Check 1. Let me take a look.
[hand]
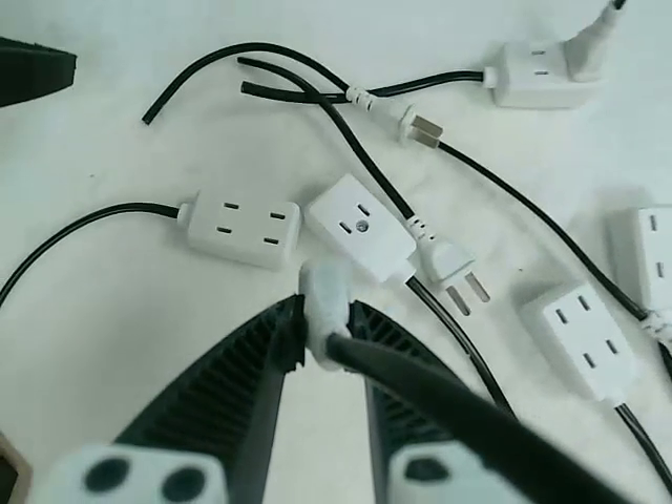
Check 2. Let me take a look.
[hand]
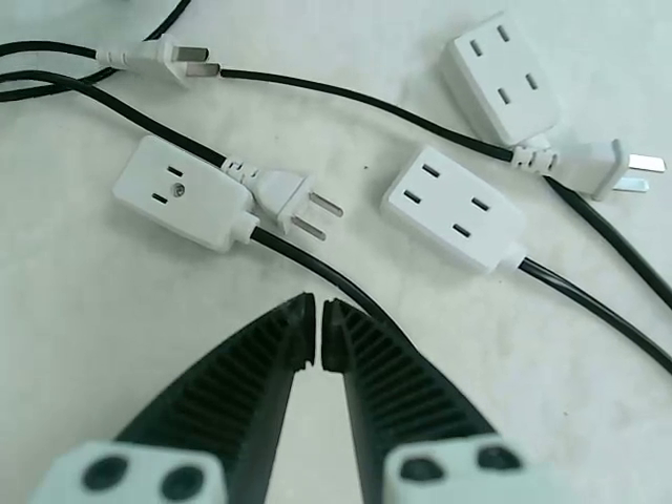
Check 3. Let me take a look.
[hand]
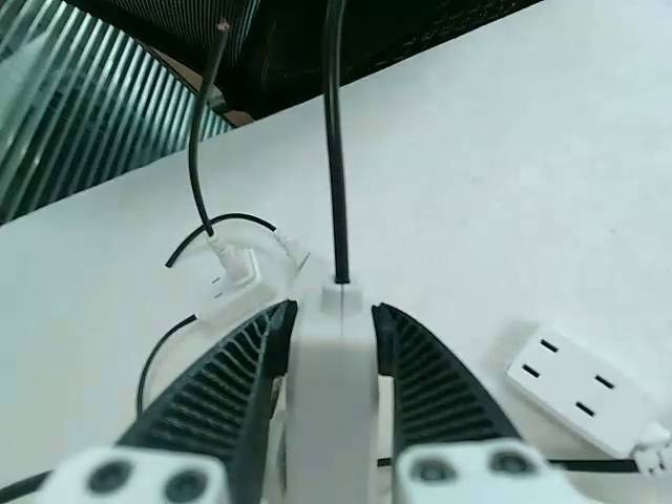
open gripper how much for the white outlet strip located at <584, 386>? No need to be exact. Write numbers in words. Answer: three centimetres
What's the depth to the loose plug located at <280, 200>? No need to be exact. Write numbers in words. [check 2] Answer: nineteen centimetres
